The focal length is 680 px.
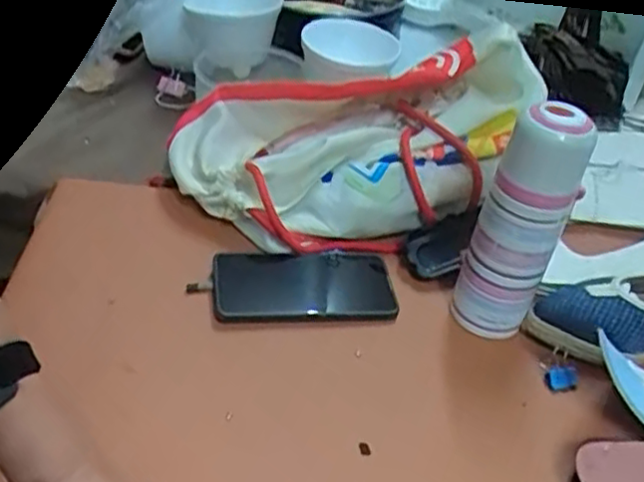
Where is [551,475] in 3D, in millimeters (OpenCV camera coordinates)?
(164, 168, 484)

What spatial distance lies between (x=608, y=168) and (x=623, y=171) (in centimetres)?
2.5

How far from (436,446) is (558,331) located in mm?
155

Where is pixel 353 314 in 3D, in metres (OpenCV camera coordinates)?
(0.028, 0.065, 0.598)

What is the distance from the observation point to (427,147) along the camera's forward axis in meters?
0.65

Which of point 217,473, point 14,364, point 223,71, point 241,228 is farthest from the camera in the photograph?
point 223,71

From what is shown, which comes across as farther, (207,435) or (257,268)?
(257,268)

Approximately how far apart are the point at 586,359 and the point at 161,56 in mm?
717

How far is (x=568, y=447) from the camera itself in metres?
0.49

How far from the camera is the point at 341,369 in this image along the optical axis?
0.55 m

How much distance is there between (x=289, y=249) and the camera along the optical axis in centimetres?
62.6

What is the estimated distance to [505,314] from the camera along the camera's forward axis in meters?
0.56

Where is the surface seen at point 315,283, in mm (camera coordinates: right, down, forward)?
(-6, 38, 615)

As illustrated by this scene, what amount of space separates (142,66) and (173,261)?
0.51m

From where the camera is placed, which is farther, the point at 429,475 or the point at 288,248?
the point at 288,248

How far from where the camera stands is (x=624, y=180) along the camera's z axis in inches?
29.07

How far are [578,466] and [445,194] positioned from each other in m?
0.27

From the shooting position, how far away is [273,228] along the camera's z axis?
61.9 centimetres

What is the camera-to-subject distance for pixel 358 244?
64.9cm

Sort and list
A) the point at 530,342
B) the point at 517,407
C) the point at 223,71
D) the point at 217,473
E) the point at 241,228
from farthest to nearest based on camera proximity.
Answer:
the point at 223,71, the point at 241,228, the point at 530,342, the point at 517,407, the point at 217,473

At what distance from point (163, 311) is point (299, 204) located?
0.16m

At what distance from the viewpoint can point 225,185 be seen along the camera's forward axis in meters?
0.64

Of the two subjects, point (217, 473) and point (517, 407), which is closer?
point (217, 473)
